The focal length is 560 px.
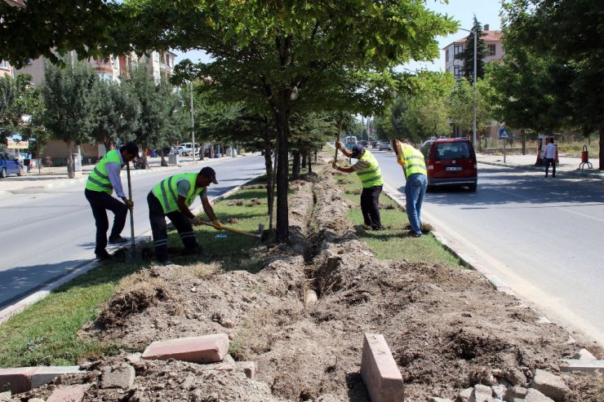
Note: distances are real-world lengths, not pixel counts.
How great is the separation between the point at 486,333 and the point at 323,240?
4.94 metres

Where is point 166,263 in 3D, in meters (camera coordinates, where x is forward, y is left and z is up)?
(7.71, 1.86, -0.86)

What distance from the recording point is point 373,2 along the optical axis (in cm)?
510

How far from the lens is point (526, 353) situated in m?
4.02

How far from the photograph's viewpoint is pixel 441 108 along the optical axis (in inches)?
2343

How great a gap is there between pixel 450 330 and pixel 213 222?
446 centimetres

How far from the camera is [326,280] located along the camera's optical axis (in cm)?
712

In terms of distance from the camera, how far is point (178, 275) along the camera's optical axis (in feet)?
19.7

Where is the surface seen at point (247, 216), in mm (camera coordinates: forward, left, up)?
(13008, 1252, -358)

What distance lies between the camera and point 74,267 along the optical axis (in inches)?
342

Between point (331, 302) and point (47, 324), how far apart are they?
281 centimetres

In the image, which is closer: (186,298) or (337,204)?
(186,298)

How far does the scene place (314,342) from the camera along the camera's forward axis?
486cm

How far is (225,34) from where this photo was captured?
7328 mm

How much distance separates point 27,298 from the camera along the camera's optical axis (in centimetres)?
642

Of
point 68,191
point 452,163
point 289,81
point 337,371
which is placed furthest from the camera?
point 68,191

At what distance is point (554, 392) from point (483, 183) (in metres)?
19.6

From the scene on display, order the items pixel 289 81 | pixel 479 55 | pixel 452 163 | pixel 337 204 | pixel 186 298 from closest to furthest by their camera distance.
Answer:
pixel 186 298 < pixel 289 81 < pixel 337 204 < pixel 452 163 < pixel 479 55

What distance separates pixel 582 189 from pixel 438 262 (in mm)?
13997

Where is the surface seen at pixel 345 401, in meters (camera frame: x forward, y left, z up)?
(3.96, -0.31, -1.41)

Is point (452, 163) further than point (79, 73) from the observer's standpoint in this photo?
No

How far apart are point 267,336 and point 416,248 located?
4158mm

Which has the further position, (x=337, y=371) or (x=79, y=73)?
(x=79, y=73)
